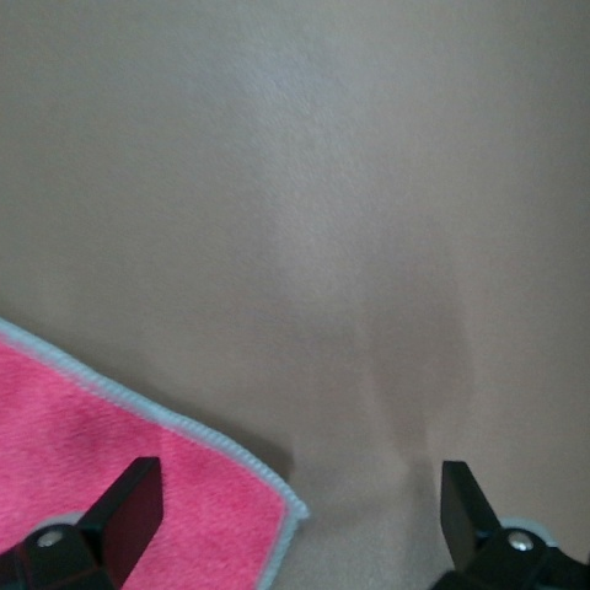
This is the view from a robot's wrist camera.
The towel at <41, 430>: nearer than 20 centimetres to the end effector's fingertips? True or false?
true
